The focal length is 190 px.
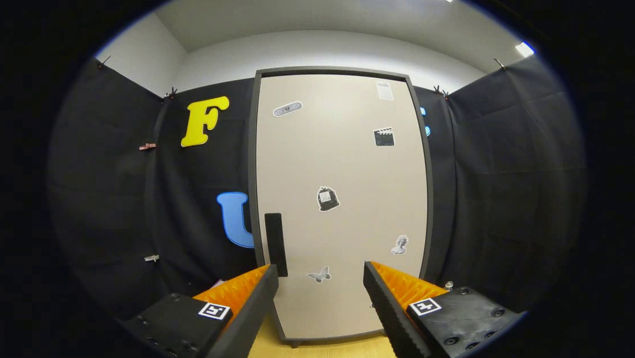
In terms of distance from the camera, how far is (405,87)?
36.2 cm

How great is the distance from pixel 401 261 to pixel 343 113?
0.369m

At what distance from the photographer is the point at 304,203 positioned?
33.2 centimetres

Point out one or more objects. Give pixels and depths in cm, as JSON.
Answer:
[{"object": "shoe cabinet door", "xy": [343, 201], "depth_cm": 33.4}]

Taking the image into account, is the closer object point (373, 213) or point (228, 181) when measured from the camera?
point (373, 213)

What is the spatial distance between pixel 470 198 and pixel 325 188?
0.992 meters

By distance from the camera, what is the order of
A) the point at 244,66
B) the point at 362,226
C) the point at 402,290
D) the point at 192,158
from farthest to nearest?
the point at 244,66, the point at 192,158, the point at 362,226, the point at 402,290

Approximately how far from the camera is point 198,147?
0.783m

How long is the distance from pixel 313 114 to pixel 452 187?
106.3 centimetres

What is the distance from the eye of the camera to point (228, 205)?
30.97 inches

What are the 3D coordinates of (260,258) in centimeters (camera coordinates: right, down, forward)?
(-11.2, 17.6, 31.9)

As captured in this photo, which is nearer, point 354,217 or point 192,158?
point 354,217

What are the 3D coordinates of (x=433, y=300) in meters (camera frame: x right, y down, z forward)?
(0.059, 0.070, 0.060)

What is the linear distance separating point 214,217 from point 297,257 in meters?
0.659

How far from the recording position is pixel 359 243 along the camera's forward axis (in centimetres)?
32.9

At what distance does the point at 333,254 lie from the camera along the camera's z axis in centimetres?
32.6

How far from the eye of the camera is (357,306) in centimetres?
32.1

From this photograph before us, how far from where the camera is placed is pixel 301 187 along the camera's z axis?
0.334 metres
